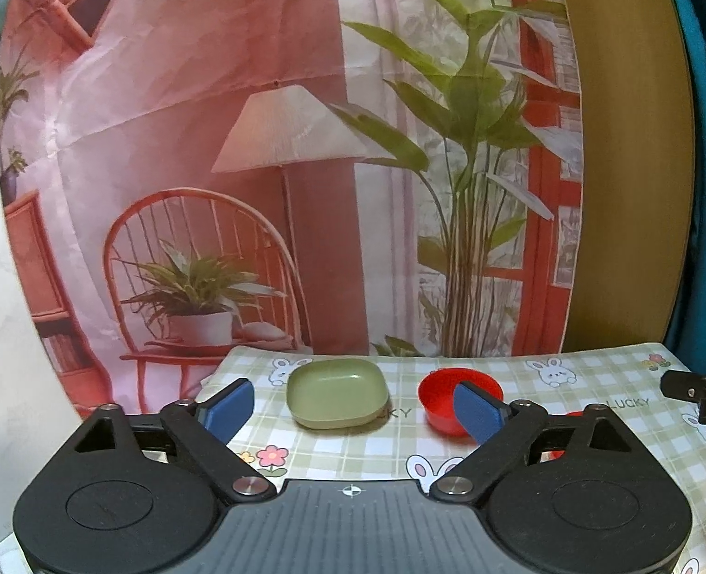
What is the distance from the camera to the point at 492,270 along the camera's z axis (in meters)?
0.52

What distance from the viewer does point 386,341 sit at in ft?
2.01

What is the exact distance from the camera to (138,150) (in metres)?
0.45

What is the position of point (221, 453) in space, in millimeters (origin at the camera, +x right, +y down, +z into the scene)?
(-30, 38, 68)

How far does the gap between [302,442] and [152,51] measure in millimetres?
624

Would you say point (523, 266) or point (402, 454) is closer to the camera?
point (402, 454)

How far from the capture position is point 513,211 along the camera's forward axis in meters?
0.47

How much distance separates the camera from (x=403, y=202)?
488mm

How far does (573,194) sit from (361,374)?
0.44 metres

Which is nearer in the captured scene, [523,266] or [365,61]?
[365,61]

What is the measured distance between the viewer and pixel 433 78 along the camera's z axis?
1.347ft

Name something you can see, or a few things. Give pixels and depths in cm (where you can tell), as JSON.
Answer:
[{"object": "red bowl", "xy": [439, 405]}, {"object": "green square plate", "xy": [338, 398], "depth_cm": 46.7}]

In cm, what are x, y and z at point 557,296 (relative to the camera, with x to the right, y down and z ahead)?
(34.8, 1.4, 51.3)

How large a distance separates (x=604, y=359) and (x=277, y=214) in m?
0.61

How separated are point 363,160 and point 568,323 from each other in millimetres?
451

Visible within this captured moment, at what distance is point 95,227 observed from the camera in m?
0.49

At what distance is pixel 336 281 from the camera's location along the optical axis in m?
0.56
